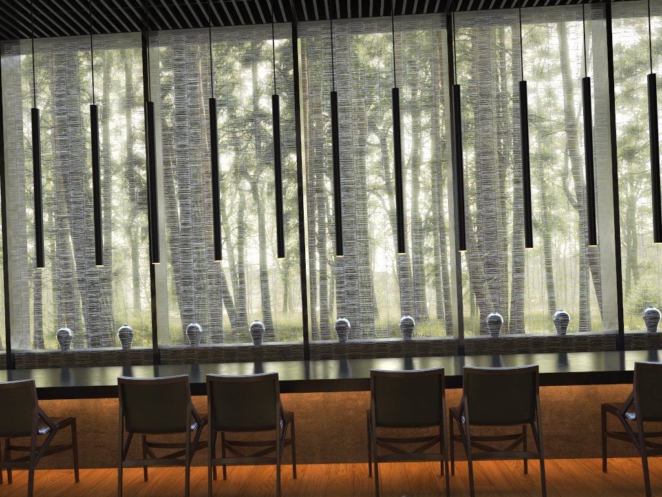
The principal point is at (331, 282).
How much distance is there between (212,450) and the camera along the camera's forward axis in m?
3.66

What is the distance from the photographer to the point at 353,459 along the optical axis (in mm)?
4352

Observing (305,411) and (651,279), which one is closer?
(305,411)

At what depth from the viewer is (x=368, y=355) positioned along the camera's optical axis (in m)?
5.61

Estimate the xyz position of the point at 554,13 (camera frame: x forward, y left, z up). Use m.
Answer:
(5.60, -2.19, 2.63)

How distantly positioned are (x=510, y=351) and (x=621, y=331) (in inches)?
41.0

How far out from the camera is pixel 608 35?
543 centimetres

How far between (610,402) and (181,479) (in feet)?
10.1

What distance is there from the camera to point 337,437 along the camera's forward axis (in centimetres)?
436

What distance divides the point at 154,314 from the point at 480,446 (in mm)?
3428

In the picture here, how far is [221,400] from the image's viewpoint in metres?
3.65

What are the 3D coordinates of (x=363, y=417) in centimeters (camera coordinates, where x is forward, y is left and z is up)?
(435, -24, -102)

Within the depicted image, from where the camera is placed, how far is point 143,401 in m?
3.66

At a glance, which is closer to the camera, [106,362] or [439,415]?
[439,415]

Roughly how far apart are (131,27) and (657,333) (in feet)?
19.4

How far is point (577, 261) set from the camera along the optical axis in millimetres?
18156

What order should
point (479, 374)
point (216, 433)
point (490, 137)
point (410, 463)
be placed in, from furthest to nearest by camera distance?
point (490, 137), point (410, 463), point (216, 433), point (479, 374)

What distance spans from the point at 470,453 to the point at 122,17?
4.95 m

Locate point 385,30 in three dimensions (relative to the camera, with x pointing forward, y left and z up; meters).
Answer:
(5.60, -0.53, 2.46)

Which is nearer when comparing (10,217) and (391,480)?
(391,480)

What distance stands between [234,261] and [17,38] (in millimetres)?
3111

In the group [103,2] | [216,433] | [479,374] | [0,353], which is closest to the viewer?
[479,374]

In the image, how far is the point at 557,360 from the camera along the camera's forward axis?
4522 millimetres
